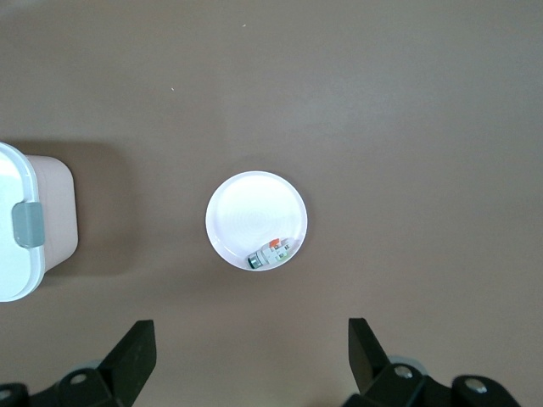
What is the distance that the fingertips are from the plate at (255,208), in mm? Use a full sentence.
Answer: The plate at (255,208) lies roughly 448 mm from the fingertips.
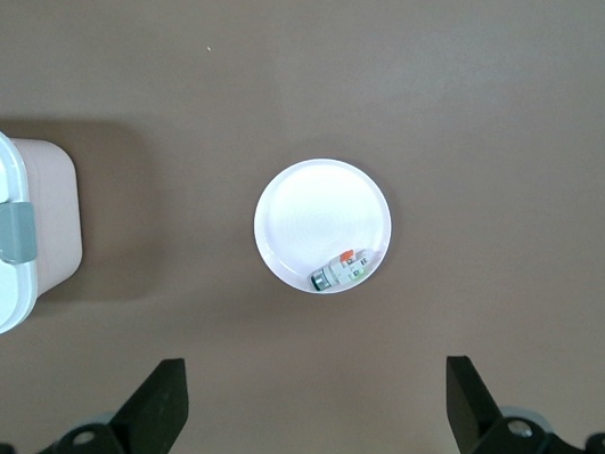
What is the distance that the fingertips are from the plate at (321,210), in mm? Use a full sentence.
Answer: The plate at (321,210) lies roughly 446 mm from the fingertips.
